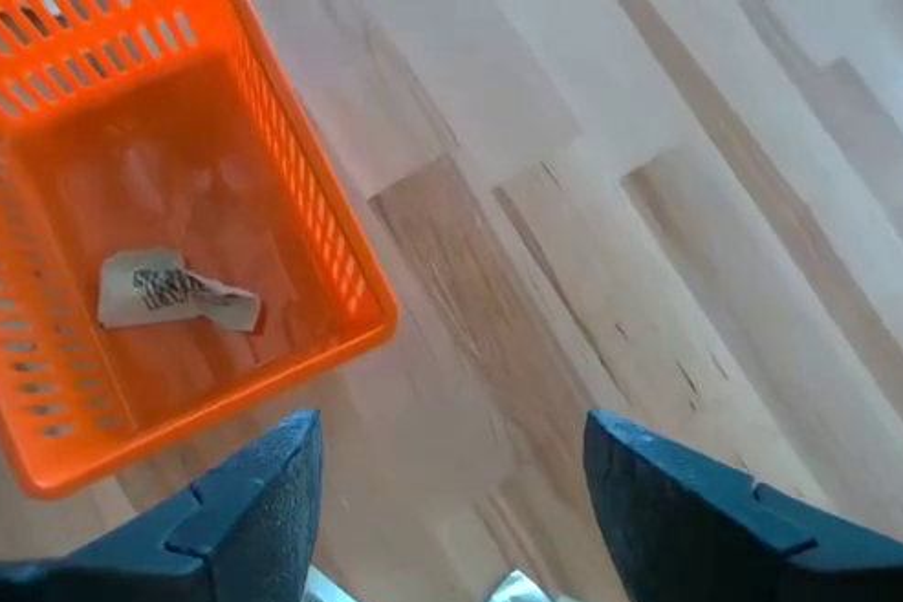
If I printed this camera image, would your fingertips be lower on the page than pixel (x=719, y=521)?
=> No.
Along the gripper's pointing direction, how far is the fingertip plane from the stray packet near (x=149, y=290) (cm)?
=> Close to 11.1 cm.
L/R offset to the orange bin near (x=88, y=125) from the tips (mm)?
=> My estimate is 133 mm left.
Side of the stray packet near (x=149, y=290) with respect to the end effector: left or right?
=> Left, I think.
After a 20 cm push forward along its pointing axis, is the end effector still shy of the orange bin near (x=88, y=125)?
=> No
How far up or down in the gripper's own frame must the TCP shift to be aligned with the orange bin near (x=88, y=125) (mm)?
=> It's 51 mm up.
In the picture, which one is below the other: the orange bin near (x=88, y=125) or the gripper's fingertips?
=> The gripper's fingertips appear below the orange bin near (x=88, y=125) in the picture.
